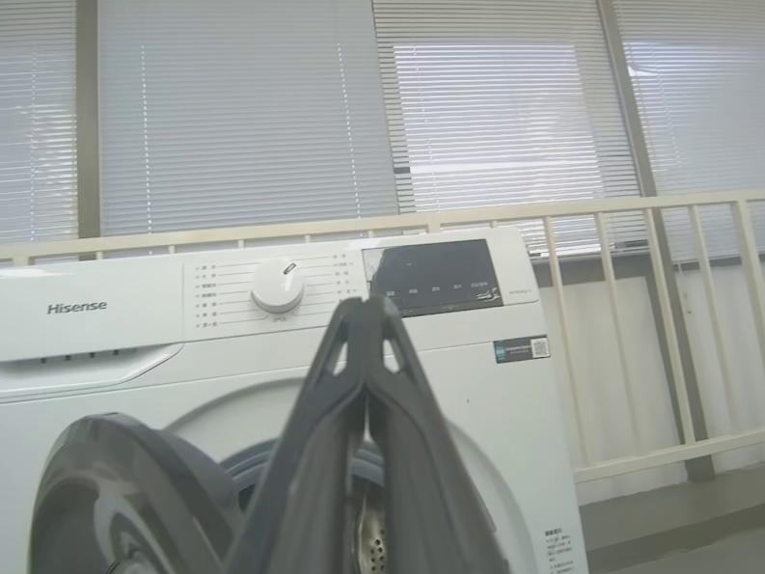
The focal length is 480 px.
Tell me how wide the white dial is. Approximately 2.0 in.
Give me the range from the camera to the white dial. Approximately 18.7 in.
